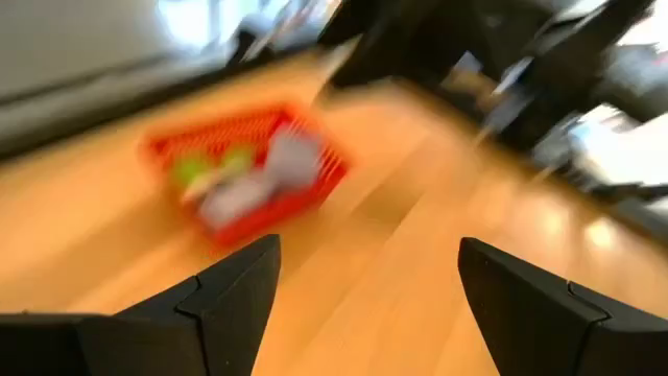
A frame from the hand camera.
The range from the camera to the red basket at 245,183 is 284 mm.
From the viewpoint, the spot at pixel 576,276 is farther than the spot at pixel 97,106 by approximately 54 mm.
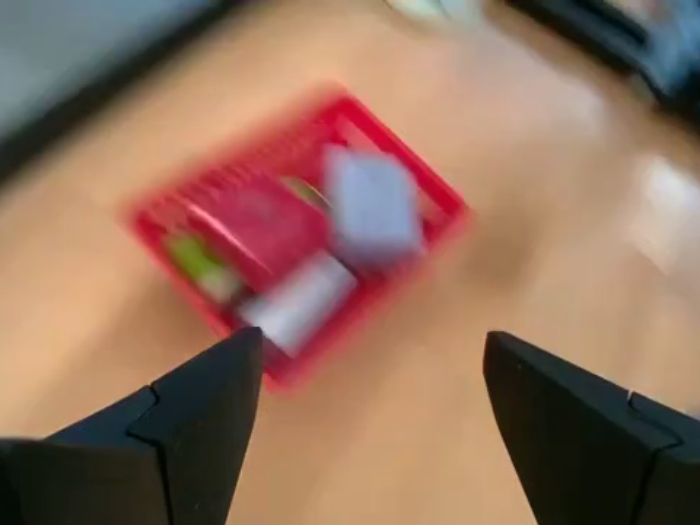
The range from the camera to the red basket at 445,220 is 280 mm.
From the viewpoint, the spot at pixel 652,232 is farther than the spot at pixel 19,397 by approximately 168 mm.
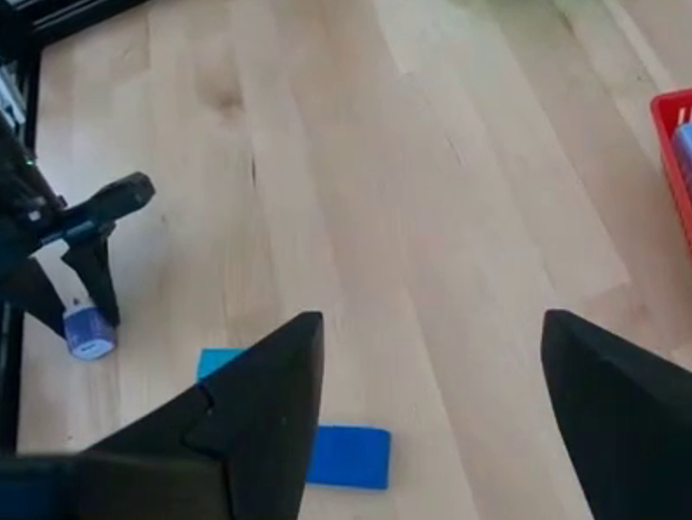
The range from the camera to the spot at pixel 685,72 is 394 mm.
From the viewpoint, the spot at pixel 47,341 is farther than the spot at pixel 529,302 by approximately 122 mm.
